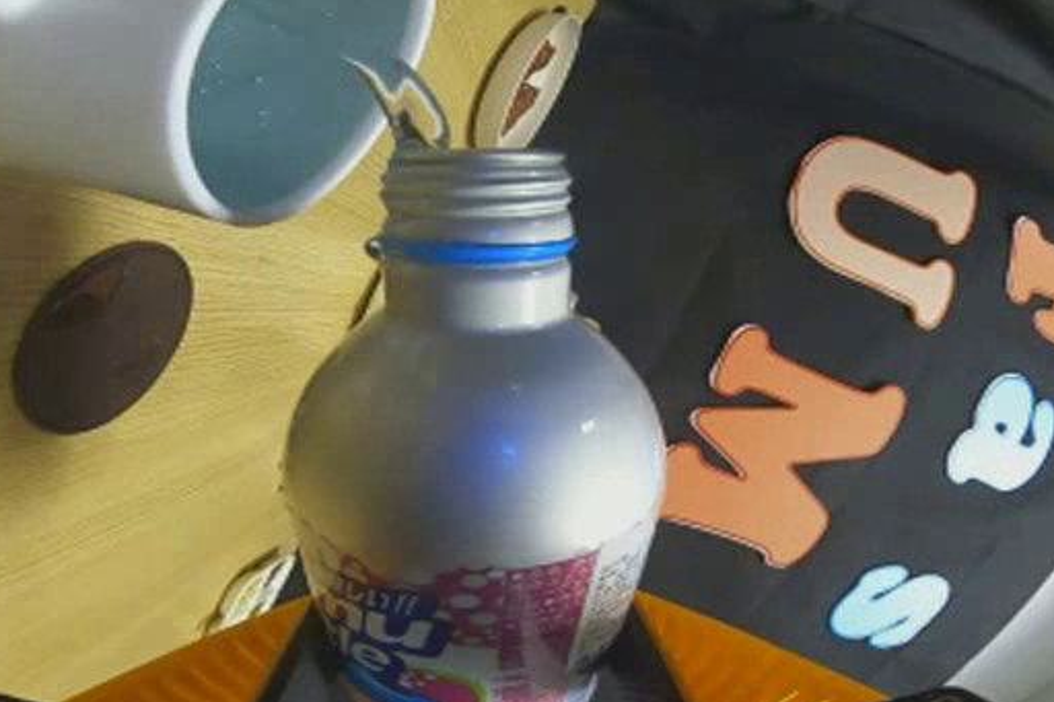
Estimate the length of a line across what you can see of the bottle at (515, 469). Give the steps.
Actual size ~ 5.6 cm
Endpoints: (302, 399), (657, 517)
Size in the image = sqrt((657 - 302)**2 + (517 - 399)**2) = 374 px
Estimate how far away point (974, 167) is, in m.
0.697
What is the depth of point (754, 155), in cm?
75.3
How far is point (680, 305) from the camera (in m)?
0.769
